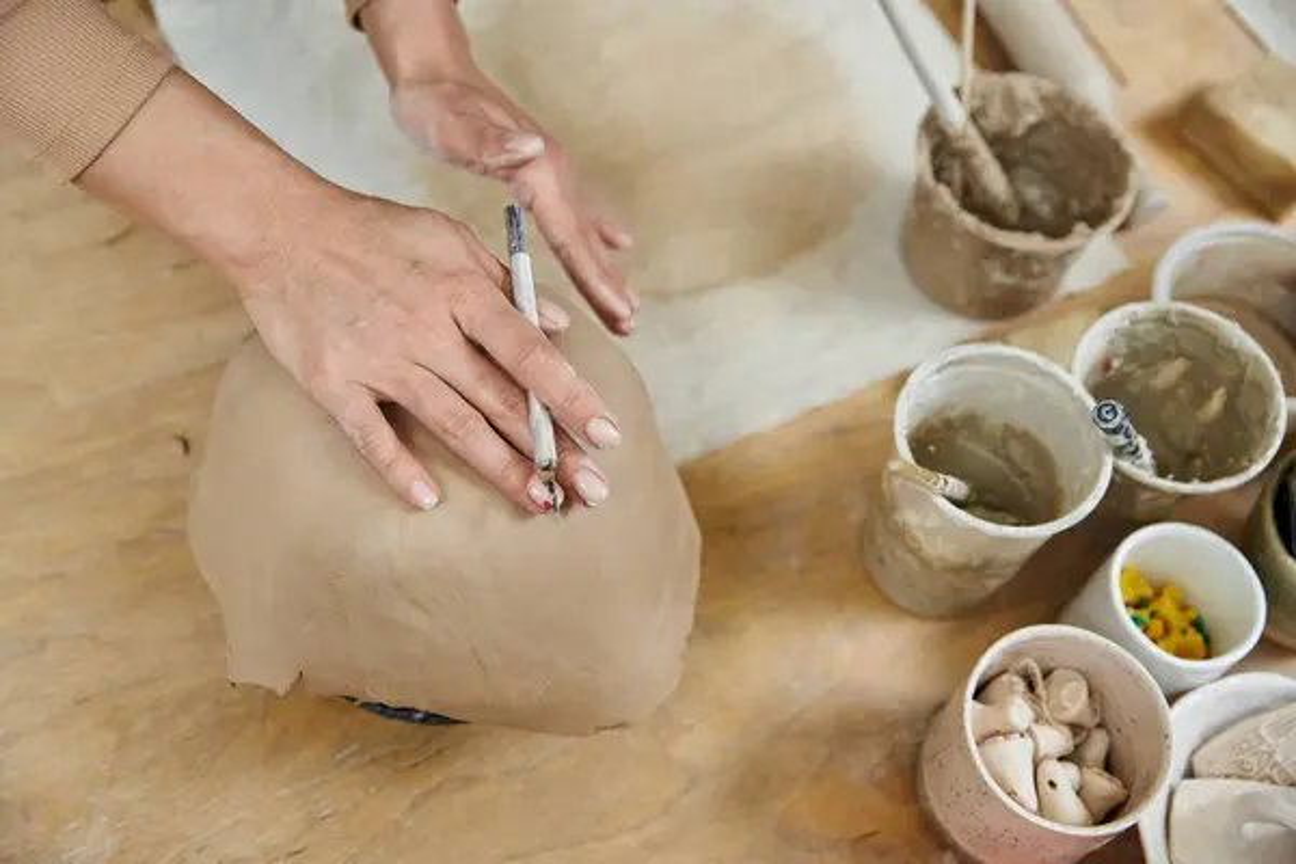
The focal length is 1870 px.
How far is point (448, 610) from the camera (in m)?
0.726
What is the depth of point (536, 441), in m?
0.717
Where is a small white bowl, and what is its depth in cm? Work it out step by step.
Pixel: (1202, 590)
Edges: (1083, 588), (1264, 612)
Size in the image = sqrt((1264 - 1083)^2 + (612 - 588)^2) = 183 px
Actual size ≈ 8.0 cm
Distance from the camera = focal length * actual size / size in the image = 1870 * 8.0 / 183 = 81.7 cm
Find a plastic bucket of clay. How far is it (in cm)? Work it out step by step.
Pixel: (951, 534)
Edges: (899, 605), (1050, 361)
Size in the image = sqrt((1050 - 899)^2 + (605 - 361)^2) = 287 px
Actual size ≈ 12.6 cm
Distance from the camera = focal length * actual size / size in the image = 1870 * 12.6 / 287 = 82.1 cm
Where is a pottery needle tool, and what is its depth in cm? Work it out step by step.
Pixel: (532, 316)
Edges: (513, 204), (556, 515)
Size in the image = sqrt((556 - 513)^2 + (515 - 204)^2) = 314 px
Actual size ≈ 12.4 cm
Distance from the camera = focal length * actual size / size in the image = 1870 * 12.4 / 314 = 73.8 cm
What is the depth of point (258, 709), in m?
0.840
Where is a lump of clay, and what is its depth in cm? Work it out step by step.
Pixel: (441, 564)
Edges: (191, 517), (692, 612)
Size in the image = sqrt((692 - 191)^2 + (612 - 517)^2) = 510 px
Actual size ≈ 20.2 cm
Distance from the camera = focal length * actual size / size in the image = 1870 * 20.2 / 510 = 74.1 cm
